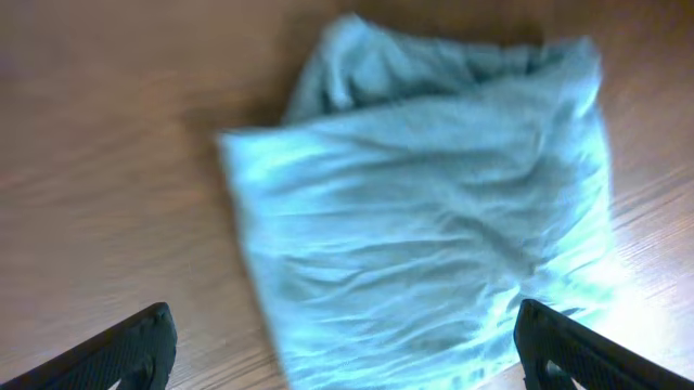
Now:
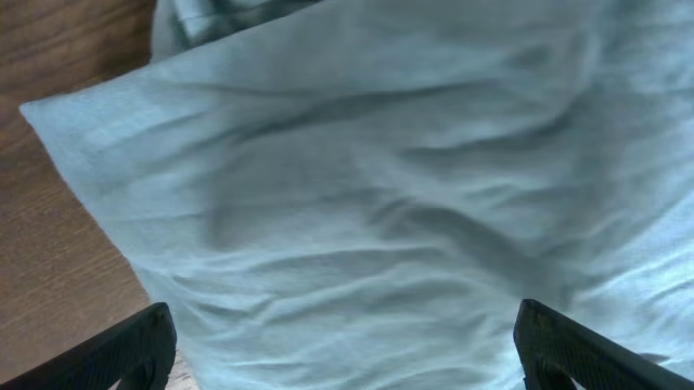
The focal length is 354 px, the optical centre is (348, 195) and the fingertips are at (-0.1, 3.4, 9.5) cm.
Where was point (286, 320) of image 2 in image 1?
[365, 287]
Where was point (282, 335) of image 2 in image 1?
[361, 298]
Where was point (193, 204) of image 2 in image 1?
[330, 206]
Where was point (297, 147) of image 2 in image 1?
[397, 177]
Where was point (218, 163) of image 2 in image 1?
[350, 182]
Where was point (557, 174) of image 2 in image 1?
[528, 202]
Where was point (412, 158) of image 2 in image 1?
[458, 188]
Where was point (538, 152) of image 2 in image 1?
[519, 189]
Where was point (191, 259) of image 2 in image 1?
[314, 243]
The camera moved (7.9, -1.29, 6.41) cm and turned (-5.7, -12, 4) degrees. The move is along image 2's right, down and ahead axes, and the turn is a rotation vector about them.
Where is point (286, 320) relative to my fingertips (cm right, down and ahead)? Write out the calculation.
In image 1: (365, 287)
Lens distortion: small
With the camera's turn undone = (365, 287) rotated by (5.7, 12, -4) degrees = (445, 249)
Disparity in x = 445 - 286 = 159 px
Pixels from centre = 445 - 348 = 97 px
Depth = (focal length · move right - pixels from centre · move ahead) / disparity = (354 · 7.9 - 97 · 6.41) / 159 = (2796.6 - 621.77) / 159 = 2174.83 / 159 = 13.7 cm
Right of the camera = (x - centre x) · depth / focal length = (286 - 348) · 13.7 / 354 = -2.4 cm
Down from the camera = (y - centre y) · depth / focal length = (320 - 195) · 13.7 / 354 = 4.8 cm
From the fingertips = (right, down, depth) - fingertips = (-2.4, 4.8, 13.7) - (-0.1, 3.4, 9.5) = (-2.3, 1.4, 4.2) cm
Would the fingertips close on that exact spot? no
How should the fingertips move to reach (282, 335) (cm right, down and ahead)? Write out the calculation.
In image 1: (361, 298)
Lens distortion: small
With the camera's turn undone = (361, 298) rotated by (5.7, 12, -4) degrees = (442, 260)
Disparity in x = 442 - 282 = 160 px
Pixels from centre = 442 - 348 = 94 px
Depth = (focal length · move right - pixels from centre · move ahead) / disparity = (354 · 7.9 - 94 · 6.41) / 160 = (2796.6 - 602.54) / 160 = 2194.06 / 160 = 13.7 cm
Right of the camera = (x - centre x) · depth / focal length = (282 - 348) · 13.7 / 354 = -2.6 cm
Down from the camera = (y - centre y) · depth / focal length = (335 - 195) · 13.7 / 354 = 5.4 cm
From the fingertips = (right, down, depth) - fingertips = (-2.6, 5.4, 13.7) - (-0.1, 3.4, 9.5) = (-2.5, 2.0, 4.2) cm
Would the fingertips close on that exact spot? no
